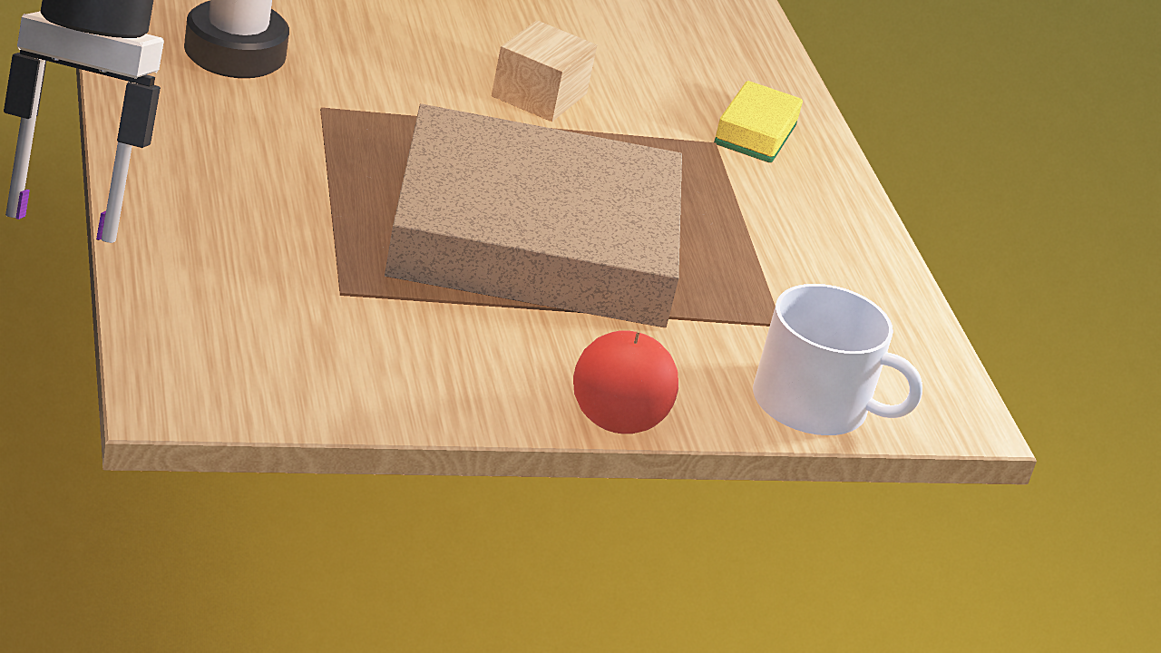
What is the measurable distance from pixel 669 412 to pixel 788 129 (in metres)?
0.461

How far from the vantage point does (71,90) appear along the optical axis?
3189 millimetres

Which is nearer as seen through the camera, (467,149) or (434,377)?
(434,377)

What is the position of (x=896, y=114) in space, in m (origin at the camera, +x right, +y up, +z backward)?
(0.482, 0.323, -3.581)

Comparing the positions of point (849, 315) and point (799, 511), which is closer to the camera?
point (849, 315)

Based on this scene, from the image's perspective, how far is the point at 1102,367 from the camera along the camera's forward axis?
310.0 cm

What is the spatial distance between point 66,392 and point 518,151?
90.2 centimetres

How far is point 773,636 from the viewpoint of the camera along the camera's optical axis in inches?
99.73

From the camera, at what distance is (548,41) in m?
2.123

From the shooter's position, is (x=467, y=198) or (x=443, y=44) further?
(x=443, y=44)

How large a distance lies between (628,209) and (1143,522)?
3.839 ft

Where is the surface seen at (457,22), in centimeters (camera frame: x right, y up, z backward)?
(-11.7, 28.9, -223.3)

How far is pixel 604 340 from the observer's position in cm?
172.2

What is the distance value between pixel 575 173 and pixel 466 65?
27.3 cm

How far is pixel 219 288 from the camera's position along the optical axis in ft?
5.908

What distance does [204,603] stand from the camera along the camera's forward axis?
2409 millimetres

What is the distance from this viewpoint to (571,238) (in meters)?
1.856

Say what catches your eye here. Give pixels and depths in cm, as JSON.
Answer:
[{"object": "block", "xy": [543, 70], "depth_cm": 208.9}, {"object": "box", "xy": [539, 216], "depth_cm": 187.5}]
